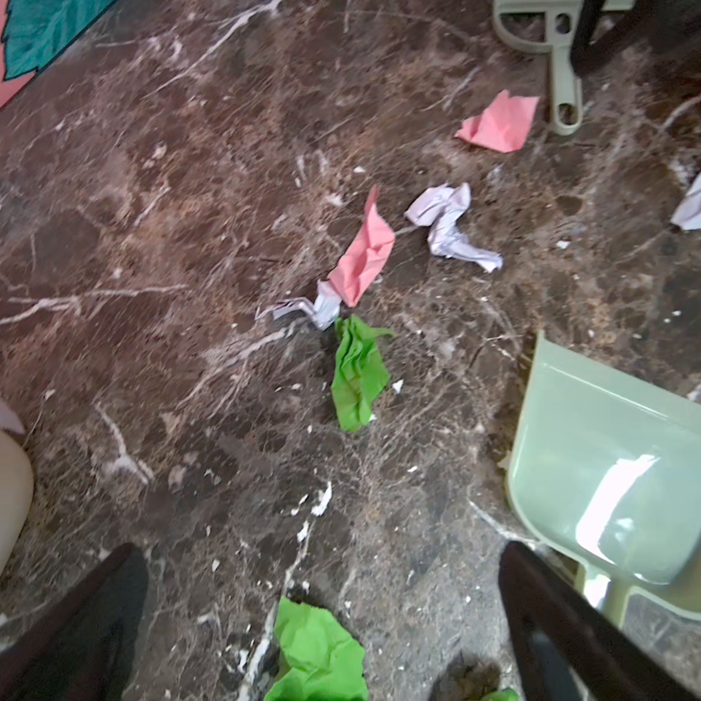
**If the photo were flipped vertically, which side would the pale-green plastic dustpan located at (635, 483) be on, left or right?**
right

**In an image editor, if I drag the pale-green plastic dustpan horizontally until it overlaps the gripper, which direction, right or left, do I drag?**
left

